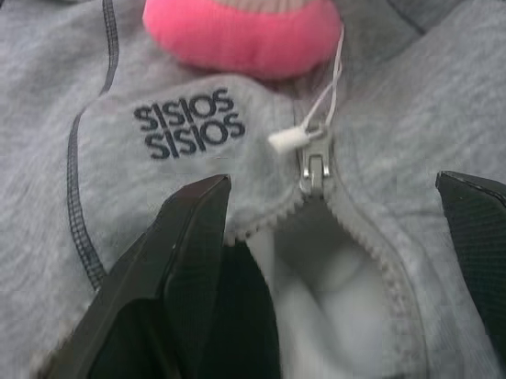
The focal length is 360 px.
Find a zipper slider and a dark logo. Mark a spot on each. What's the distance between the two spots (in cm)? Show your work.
Zipper slider: pixel (315, 163), depth ≈ 10.7 cm
Dark logo: pixel (182, 127), depth ≈ 11.6 cm
Offset across the image ≈ 4.4 cm
Depth offset = 11.6 - 10.7 = 0.9 cm
Total distance = √(offset across the image² + depth offset²) = √(4.4² + 0.9²) = 4.5 cm
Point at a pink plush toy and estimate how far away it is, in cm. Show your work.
Position in the image: (237, 5)
Opposite edges: (145, 9), (335, 9)
Apparent size = 335 - 145 = 190 px
True size ≈ 7.1 cm
Depth = focal length · true size / apparent size = 360 · 7.1 / 190 = 13.5 cm
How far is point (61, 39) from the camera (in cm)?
15.2
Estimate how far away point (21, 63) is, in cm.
14.4
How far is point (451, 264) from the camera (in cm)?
9.2
